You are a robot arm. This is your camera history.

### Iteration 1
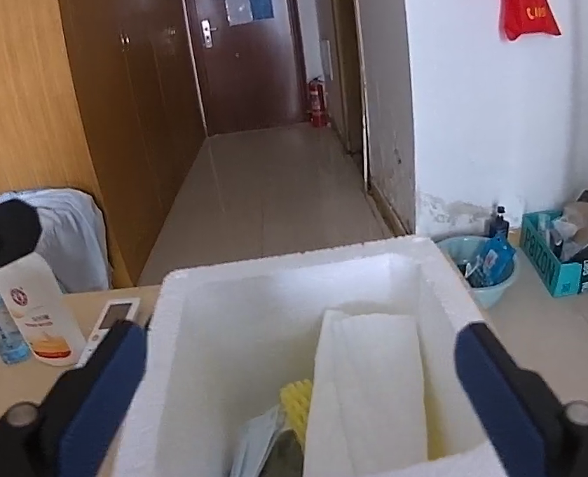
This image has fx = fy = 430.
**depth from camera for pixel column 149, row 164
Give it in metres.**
About 2.34 m from the camera.

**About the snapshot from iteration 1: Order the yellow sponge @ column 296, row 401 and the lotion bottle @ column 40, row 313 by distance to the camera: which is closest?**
the yellow sponge

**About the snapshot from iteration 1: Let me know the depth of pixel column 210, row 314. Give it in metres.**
Pixel column 210, row 314 sits about 0.27 m away.


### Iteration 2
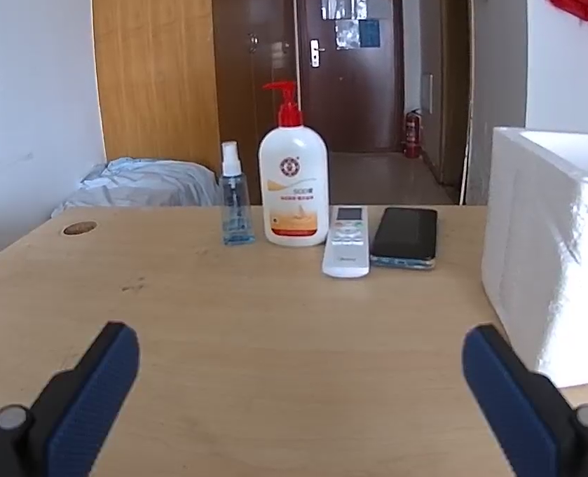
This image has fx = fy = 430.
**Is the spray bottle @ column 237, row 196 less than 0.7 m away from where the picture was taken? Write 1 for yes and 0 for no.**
1

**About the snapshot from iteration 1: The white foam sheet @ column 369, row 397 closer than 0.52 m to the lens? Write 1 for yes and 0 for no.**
1

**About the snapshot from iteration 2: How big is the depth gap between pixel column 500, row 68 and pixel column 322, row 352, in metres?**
It's 1.36 m deeper.

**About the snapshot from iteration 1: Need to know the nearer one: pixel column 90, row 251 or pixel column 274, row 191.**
It looks like pixel column 90, row 251 is nearer.

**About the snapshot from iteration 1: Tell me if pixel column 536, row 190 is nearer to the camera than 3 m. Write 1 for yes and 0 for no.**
1

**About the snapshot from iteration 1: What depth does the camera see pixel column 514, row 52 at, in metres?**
1.36 m.

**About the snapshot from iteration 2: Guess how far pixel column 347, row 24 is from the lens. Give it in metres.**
About 3.73 m.

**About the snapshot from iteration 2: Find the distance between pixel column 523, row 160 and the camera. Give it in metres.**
Pixel column 523, row 160 sits about 0.29 m away.

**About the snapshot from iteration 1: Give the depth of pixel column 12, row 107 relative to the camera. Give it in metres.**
1.45 m or so.

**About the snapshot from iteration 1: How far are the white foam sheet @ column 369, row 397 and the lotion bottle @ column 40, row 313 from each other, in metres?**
I get 0.35 m.

